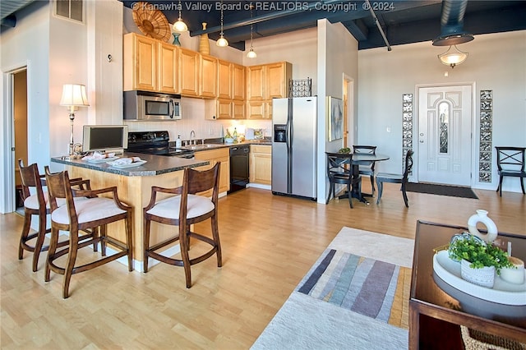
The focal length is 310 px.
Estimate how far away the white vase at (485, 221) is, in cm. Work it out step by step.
Edge pixels: (485, 210), (485, 242)
Physical span ~ 17.6 cm
Span in pixels = 242 - 210 = 32 px
Distance from the camera = focal length * physical span / span in pixels = 310 * 17.6 / 32 = 170.5 cm
